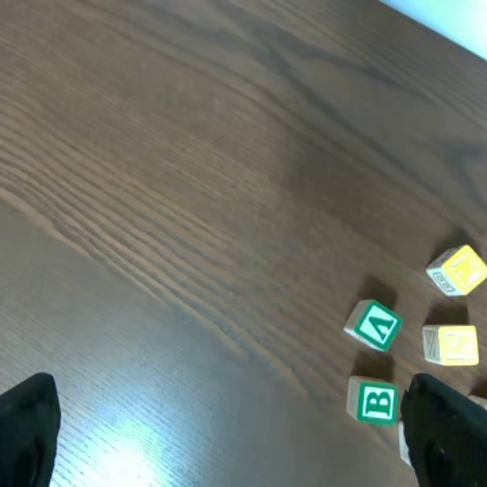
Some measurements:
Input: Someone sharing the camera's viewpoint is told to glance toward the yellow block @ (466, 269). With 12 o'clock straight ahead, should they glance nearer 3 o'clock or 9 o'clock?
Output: 3 o'clock
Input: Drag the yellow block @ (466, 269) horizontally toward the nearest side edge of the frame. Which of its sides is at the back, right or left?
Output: Left
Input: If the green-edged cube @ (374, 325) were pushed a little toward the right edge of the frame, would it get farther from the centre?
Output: Yes
